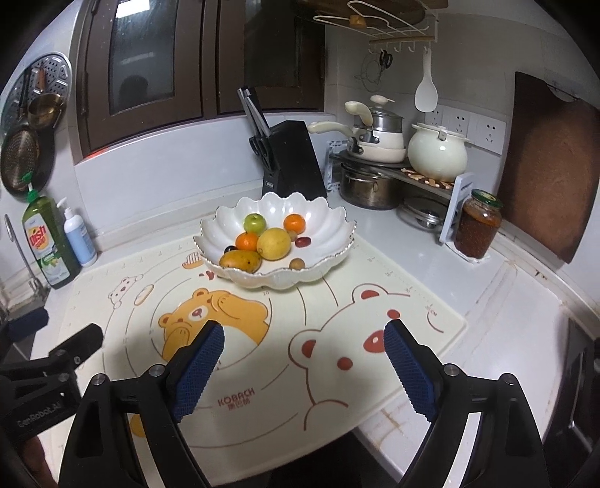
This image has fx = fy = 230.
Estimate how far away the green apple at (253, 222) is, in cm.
47.0
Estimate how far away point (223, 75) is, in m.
0.46
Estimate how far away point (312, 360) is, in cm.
26.5
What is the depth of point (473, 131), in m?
0.42
